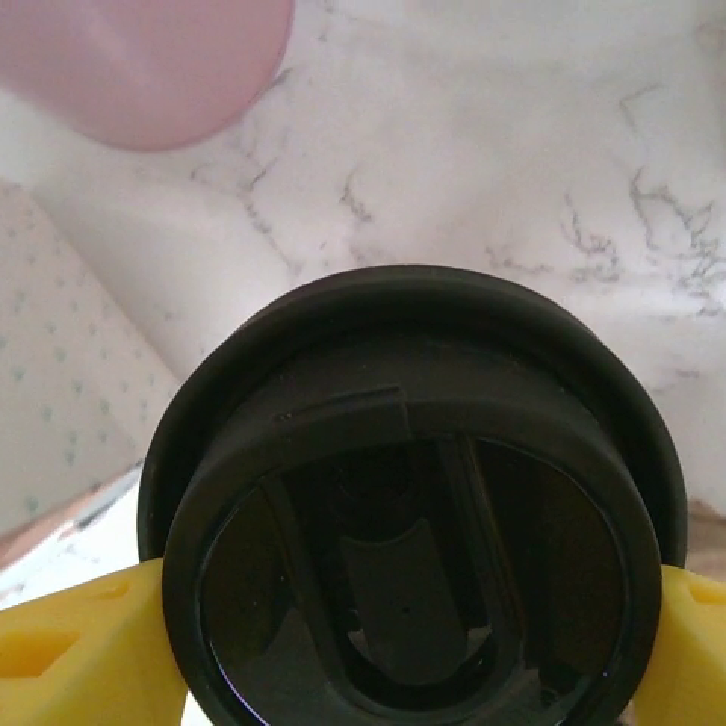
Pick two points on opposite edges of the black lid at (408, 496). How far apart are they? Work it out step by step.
Real size ≈ 8.8 cm
Edge pixels: (141, 496), (682, 496)
Apparent size = 682 − 141 = 541 px
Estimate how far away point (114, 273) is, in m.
0.219
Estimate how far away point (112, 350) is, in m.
0.192
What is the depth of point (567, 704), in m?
0.087
